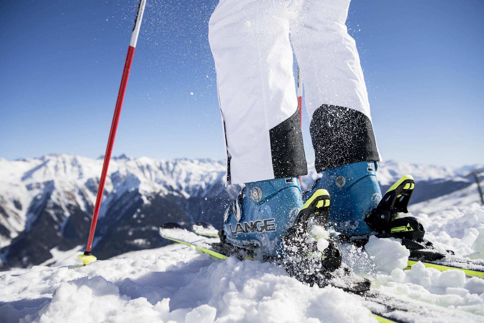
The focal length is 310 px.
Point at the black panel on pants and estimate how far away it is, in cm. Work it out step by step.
Location: (288, 148)
Opposite edges: (288, 176), (296, 109)
Span in the image = sqrt((296 - 288)**2 + (176 - 109)**2) = 67 px
Physical span ~ 19.5 cm
Depth = focal length * physical span / span in the image = 310 * 19.5 / 67 = 90.2 cm
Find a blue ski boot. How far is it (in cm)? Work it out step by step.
Location: (263, 215)
Opposite edges: (231, 244), (298, 180)
Span in the image = sqrt((298 - 231)**2 + (244 - 180)**2) = 93 px
Physical span ~ 27.6 cm
Depth = focal length * physical span / span in the image = 310 * 27.6 / 93 = 92.0 cm
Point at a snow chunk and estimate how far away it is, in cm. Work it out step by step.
Location: (387, 253)
Opposite edges: (366, 244), (406, 262)
Span in the image = sqrt((406 - 366)**2 + (262 - 244)**2) = 44 px
Physical span ~ 12.8 cm
Depth = focal length * physical span / span in the image = 310 * 12.8 / 44 = 90.2 cm
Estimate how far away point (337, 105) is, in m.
1.103
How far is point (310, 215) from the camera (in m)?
0.812
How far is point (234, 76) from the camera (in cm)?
88.9
